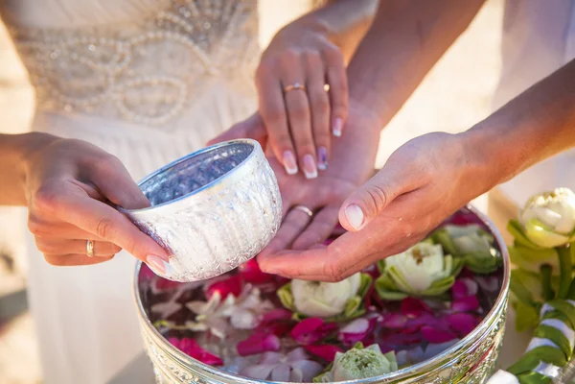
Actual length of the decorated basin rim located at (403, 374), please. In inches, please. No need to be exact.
Around 12 inches long.
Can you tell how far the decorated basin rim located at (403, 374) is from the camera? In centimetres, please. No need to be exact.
It's 72 centimetres away.
